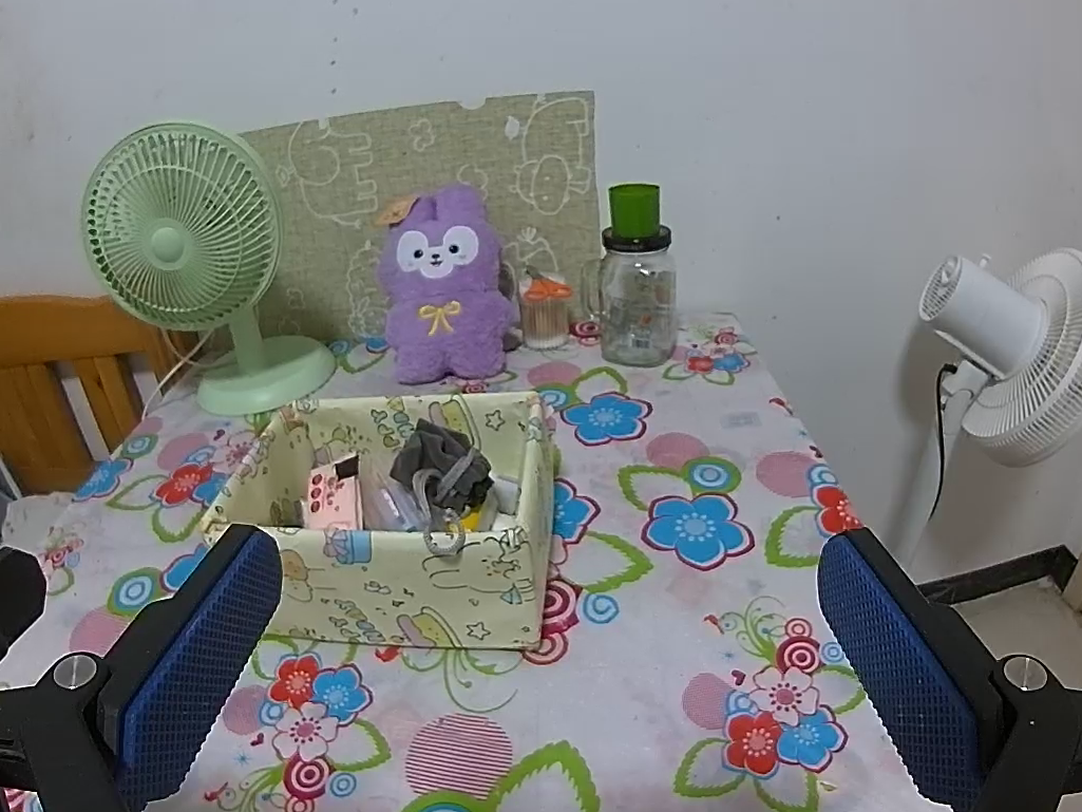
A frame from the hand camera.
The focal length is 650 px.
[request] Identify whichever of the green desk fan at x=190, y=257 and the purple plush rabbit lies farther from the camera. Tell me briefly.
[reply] The more distant is the purple plush rabbit.
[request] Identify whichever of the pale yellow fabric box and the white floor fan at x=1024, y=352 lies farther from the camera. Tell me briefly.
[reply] The more distant is the white floor fan.
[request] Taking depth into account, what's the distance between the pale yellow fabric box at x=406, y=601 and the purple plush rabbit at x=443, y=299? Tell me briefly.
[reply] I get 385 mm.
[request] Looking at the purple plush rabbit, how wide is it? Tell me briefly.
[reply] It's about 124 mm across.
